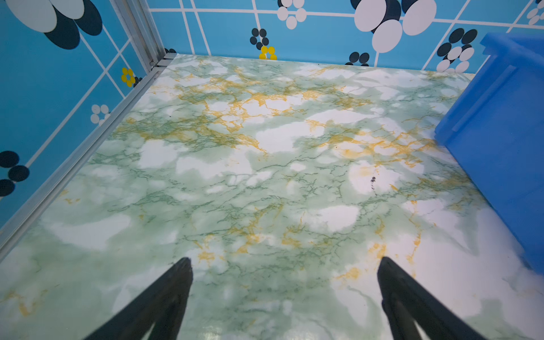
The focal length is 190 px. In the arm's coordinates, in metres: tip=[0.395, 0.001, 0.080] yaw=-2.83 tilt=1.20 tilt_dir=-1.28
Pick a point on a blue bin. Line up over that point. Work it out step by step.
Blue bin: at (490, 130)
Spot straight below the gripper: (274, 295)
Error right in the picture ≈ 0.220 m
Error up in the picture ≈ 0.125 m
Picture right, in the arm's axes = (cos(yaw), sin(yaw)) = (cos(-2.83), sin(-2.83)) = (-0.952, -0.307)
Picture up, in the arm's axes = (-sin(yaw), cos(yaw)) = (0.307, -0.952)
Move = error right × picture right + error up × picture up = 0.220 × (-0.952, -0.307) + 0.125 × (0.307, -0.952) = (-0.171, -0.187) m
Goal = tip + move = (0.395, 0.001) + (-0.171, -0.187) = (0.224, -0.186) m
Distance to move = √((-0.171)² + (-0.187)²) = 0.253 m
Lined up before moving (within 0.02 m)? 0.253 ≥ 0.02, so no
